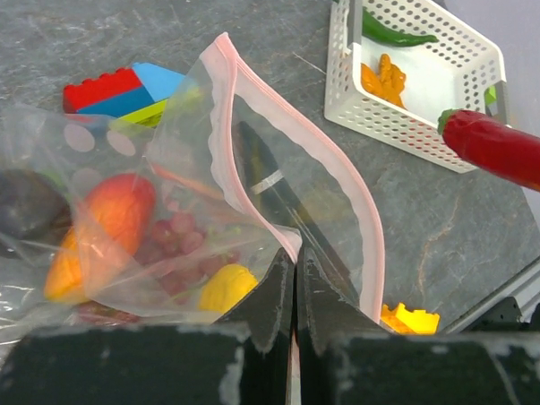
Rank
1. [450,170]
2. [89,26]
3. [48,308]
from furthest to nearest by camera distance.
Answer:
1. [450,170]
2. [89,26]
3. [48,308]

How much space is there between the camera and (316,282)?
104mm

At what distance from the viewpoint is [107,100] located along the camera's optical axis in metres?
0.348

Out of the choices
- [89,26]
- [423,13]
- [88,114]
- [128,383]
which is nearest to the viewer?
[128,383]

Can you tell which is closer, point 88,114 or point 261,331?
point 261,331

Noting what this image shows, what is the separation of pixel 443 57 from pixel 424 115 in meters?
0.118

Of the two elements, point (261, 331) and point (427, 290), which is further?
point (427, 290)

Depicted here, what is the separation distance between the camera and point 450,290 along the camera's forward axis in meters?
0.521

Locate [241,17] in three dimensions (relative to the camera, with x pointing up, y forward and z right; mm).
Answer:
(226, 479, -34)

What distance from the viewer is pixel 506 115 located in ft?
1.797

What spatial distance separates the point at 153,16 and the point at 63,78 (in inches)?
4.79

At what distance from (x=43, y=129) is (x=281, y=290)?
1.033ft

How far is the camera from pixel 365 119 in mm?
480

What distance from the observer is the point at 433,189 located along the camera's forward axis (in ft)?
1.833

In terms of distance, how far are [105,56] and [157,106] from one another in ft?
0.267

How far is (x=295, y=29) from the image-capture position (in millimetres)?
515

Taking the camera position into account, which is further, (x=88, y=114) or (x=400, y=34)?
(x=400, y=34)

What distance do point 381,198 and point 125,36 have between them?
352 millimetres

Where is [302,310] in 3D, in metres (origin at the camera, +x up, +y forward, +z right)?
(-0.025, 0.087, 0.007)

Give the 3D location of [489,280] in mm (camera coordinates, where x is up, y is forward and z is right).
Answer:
(-119, 564, 337)

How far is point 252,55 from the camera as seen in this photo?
472 mm

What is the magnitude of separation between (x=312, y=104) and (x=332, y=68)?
56mm

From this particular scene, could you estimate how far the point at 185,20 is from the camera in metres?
0.444
